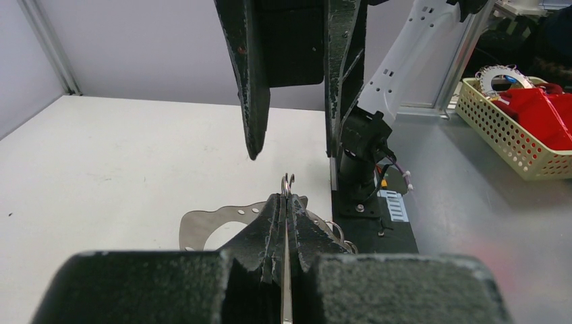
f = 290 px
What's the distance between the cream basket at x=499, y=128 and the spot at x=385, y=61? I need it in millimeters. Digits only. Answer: 363
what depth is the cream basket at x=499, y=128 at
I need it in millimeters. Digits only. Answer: 628
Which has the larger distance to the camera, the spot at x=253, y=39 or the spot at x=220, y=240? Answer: spot at x=220, y=240
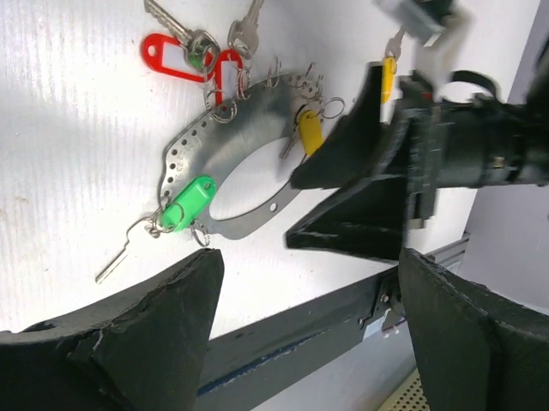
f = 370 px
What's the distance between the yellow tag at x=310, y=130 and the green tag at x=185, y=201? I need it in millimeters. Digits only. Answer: 132
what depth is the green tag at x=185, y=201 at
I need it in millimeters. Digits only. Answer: 277
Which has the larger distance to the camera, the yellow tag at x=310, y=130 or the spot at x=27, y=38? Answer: yellow tag at x=310, y=130
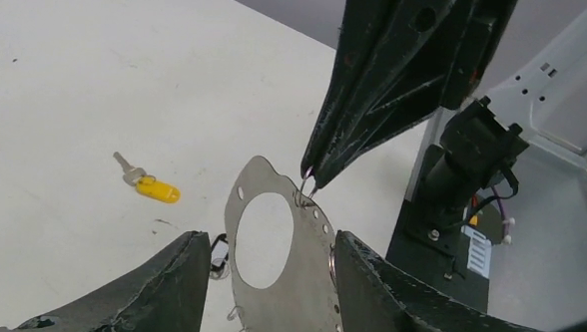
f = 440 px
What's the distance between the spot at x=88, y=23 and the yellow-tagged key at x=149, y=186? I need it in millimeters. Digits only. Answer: 322
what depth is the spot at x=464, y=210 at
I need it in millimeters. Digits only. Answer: 595
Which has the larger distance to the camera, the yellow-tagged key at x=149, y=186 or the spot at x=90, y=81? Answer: spot at x=90, y=81
